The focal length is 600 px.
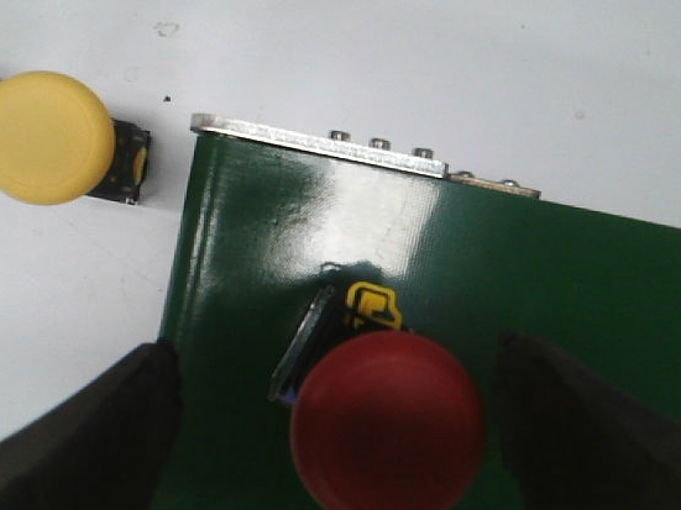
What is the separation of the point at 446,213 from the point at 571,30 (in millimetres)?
132

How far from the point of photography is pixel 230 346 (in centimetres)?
18.8

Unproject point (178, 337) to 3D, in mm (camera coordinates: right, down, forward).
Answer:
(-49, 25, 186)

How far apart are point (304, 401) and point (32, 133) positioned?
0.379 ft

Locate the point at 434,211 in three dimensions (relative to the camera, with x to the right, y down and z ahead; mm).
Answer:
(30, -14, 195)

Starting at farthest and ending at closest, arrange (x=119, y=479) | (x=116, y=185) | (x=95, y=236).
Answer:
(x=95, y=236) → (x=116, y=185) → (x=119, y=479)

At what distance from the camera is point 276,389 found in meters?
0.190

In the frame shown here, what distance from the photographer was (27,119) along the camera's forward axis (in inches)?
6.69

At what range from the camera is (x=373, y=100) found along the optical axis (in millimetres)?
258

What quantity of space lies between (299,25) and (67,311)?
0.152m

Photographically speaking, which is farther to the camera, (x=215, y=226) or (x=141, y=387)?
(x=215, y=226)

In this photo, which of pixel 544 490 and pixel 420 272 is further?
pixel 420 272

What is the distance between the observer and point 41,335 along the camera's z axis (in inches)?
9.65

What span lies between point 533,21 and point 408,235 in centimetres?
13.6

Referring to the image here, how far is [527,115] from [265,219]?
14.1 centimetres

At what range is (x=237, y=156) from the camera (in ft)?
0.607

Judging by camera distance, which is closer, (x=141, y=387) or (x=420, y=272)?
(x=141, y=387)

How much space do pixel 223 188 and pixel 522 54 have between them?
157mm

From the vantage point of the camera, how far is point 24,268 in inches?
9.57

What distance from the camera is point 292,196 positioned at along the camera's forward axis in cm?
18.8

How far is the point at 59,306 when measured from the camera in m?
0.245

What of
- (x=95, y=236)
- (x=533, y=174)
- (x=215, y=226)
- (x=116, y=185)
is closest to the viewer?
(x=215, y=226)

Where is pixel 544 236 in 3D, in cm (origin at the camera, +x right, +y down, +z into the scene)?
(6.7, -0.6, 20.0)
